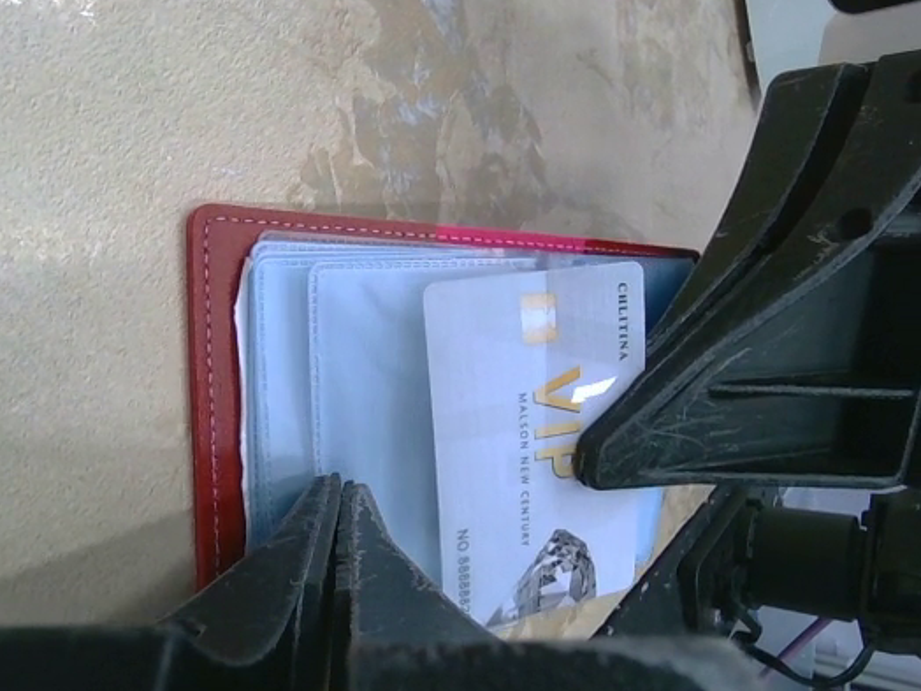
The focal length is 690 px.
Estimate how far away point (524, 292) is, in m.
0.149
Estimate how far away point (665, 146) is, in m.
0.344
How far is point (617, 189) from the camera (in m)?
0.298
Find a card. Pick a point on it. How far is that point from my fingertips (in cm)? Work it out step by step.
Where the fingertips would meet: pixel (338, 497), depth ≈ 14.8 cm
Card: pixel (531, 350), depth ≈ 15.1 cm
Forward = object depth − fingertip depth = 15.1 − 14.8 = 0.3 cm
Right of the fingertips ≈ 4.2 cm
Down from the fingertips ≈ -3.2 cm
Total distance = √(forward² + right² + down²) = √(0.3² + 4.2² + (-3.2)²) = 5.3 cm
